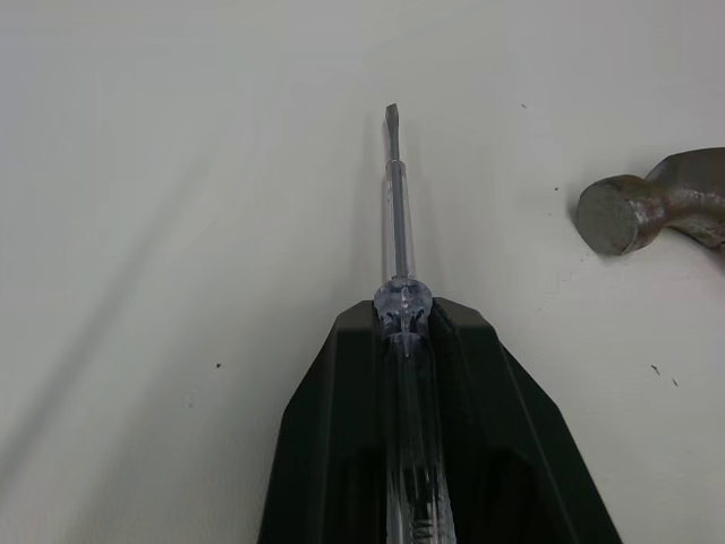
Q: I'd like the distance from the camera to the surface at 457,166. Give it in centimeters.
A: 12.9cm
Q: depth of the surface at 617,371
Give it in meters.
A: 0.097m
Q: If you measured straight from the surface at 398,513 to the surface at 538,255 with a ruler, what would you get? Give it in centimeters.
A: 7.1cm
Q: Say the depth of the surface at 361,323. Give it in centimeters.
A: 8.1cm
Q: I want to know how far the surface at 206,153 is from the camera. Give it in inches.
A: 5.0in
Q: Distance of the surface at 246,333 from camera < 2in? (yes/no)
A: no
